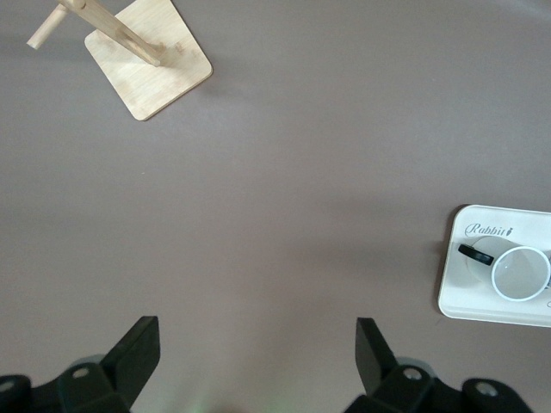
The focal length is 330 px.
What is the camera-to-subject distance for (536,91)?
1.878 ft

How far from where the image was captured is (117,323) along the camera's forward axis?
649mm

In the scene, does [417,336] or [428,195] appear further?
[417,336]

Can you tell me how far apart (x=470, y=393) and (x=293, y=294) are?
0.555 metres

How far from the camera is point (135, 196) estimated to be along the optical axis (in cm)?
60.7

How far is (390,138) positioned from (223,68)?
1.033 feet

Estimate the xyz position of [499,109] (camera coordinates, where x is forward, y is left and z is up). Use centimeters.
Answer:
(57.8, -38.7, 17.6)

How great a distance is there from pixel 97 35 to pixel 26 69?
0.468ft

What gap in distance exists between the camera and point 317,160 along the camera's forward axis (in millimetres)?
595

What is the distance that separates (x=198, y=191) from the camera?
605 millimetres

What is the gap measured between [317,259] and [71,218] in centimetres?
46.2

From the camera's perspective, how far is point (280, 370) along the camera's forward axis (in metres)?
0.665

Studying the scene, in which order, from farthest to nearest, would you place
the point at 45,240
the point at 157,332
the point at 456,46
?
the point at 45,240 > the point at 456,46 > the point at 157,332

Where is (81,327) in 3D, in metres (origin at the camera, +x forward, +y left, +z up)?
(0.651, 0.388, -0.231)

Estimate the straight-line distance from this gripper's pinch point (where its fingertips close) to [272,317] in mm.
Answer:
503

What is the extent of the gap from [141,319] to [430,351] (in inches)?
26.37

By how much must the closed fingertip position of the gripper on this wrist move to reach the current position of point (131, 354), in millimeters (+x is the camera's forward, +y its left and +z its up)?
(-42, 44, 9)

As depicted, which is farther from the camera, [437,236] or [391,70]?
[437,236]

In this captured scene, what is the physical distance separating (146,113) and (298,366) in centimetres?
55.6

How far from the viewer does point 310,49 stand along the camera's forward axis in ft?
1.845

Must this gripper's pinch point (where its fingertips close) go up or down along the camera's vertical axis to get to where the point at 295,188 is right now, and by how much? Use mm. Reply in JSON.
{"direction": "up", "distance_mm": 101}

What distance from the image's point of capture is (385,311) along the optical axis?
64.4cm

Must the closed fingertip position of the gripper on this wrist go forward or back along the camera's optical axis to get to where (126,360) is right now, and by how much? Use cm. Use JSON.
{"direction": "back", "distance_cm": 4.5}

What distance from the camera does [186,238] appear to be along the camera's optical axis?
0.620 meters

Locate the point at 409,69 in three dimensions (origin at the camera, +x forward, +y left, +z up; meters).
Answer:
(0.567, -0.224, 0.241)

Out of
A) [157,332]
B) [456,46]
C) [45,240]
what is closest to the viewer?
[157,332]
